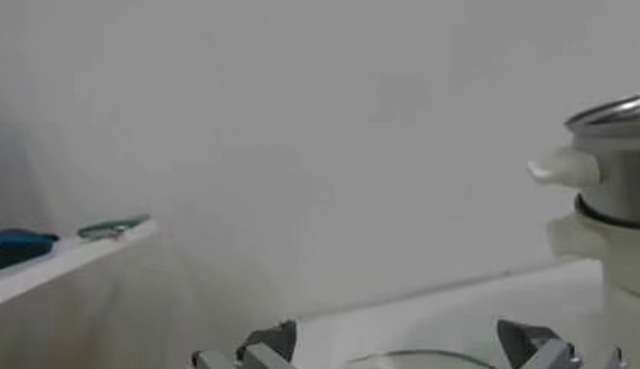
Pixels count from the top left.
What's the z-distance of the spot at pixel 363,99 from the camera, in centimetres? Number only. 70.8
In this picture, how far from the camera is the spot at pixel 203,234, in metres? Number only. 0.787
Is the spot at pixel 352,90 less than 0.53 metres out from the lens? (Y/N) N.
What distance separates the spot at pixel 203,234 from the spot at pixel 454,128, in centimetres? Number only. 40.9
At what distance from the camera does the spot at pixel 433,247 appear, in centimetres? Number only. 71.9
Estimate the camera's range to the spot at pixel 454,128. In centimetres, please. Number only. 68.8
